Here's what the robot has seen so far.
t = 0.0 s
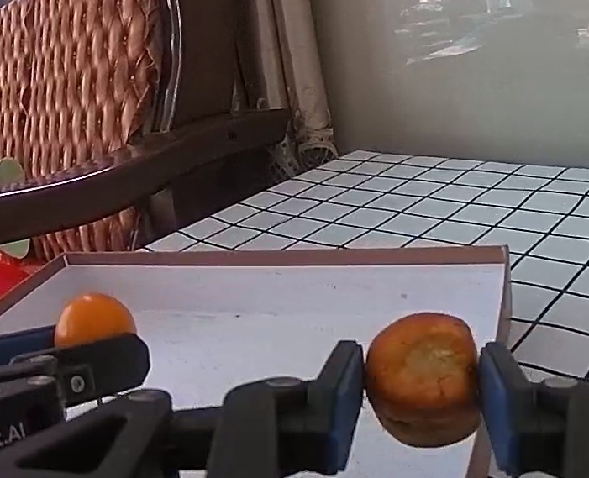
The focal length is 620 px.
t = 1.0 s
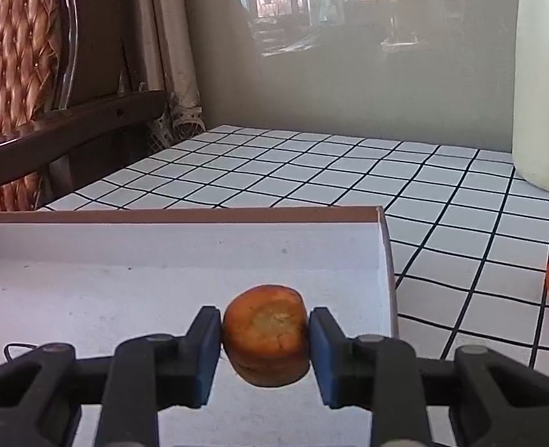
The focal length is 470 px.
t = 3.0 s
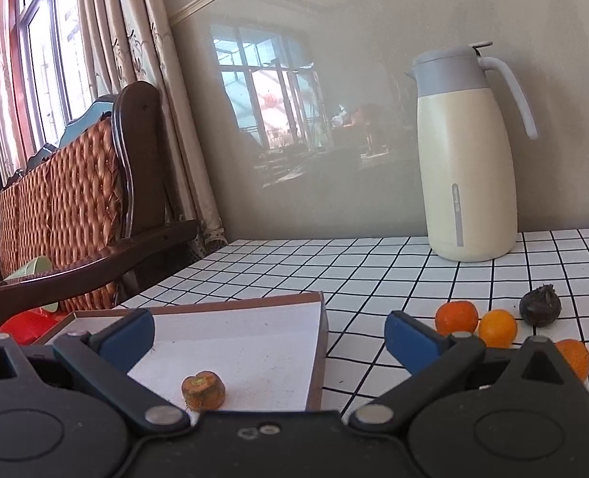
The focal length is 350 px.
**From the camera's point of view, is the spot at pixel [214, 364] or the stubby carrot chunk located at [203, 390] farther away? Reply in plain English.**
Between the stubby carrot chunk located at [203, 390] and the spot at pixel [214, 364], the object deeper in the scene is the spot at pixel [214, 364].

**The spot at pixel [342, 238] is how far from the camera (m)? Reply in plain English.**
In this image, the depth of the spot at pixel [342, 238] is roughly 0.643 meters.

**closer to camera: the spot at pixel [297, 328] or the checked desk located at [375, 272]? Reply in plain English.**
When the spot at pixel [297, 328] and the checked desk located at [375, 272] are compared by distance to the camera, the closer is the spot at pixel [297, 328].

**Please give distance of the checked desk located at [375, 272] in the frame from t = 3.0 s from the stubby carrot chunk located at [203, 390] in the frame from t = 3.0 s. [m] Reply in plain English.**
The segment joining the checked desk located at [375, 272] in the frame from t = 3.0 s and the stubby carrot chunk located at [203, 390] in the frame from t = 3.0 s has a length of 0.291 meters.

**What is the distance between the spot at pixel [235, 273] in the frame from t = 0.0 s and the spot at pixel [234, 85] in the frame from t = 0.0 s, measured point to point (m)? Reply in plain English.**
The spot at pixel [235, 273] in the frame from t = 0.0 s and the spot at pixel [234, 85] in the frame from t = 0.0 s sit about 0.441 meters from each other.

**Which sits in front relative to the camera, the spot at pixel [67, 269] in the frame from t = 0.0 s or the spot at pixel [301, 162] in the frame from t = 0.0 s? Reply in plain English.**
Between the spot at pixel [67, 269] in the frame from t = 0.0 s and the spot at pixel [301, 162] in the frame from t = 0.0 s, the one more in the foreground is the spot at pixel [67, 269] in the frame from t = 0.0 s.

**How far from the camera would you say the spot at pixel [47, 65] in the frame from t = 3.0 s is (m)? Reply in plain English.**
Seen from the camera, the spot at pixel [47, 65] in the frame from t = 3.0 s lies at a depth of 1.530 meters.

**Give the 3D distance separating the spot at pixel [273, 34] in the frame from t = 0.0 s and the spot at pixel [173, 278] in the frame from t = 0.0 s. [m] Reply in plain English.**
The vector from the spot at pixel [273, 34] in the frame from t = 0.0 s to the spot at pixel [173, 278] in the frame from t = 0.0 s has a length of 0.466 meters.

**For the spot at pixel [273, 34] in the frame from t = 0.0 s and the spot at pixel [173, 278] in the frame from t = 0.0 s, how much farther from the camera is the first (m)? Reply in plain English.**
The extra depth of the spot at pixel [273, 34] in the frame from t = 0.0 s over the spot at pixel [173, 278] in the frame from t = 0.0 s is 0.358 meters.

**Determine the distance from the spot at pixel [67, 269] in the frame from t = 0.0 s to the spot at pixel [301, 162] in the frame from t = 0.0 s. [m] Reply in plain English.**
Between the spot at pixel [67, 269] in the frame from t = 0.0 s and the spot at pixel [301, 162] in the frame from t = 0.0 s, the distance is 0.437 meters.

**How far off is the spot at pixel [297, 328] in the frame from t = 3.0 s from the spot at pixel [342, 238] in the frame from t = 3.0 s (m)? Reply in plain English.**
From the spot at pixel [342, 238] in the frame from t = 3.0 s to the spot at pixel [297, 328] in the frame from t = 3.0 s it is 0.309 meters.

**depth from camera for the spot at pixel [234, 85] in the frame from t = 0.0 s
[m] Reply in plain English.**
The spot at pixel [234, 85] in the frame from t = 0.0 s appears at a camera distance of 0.798 meters.

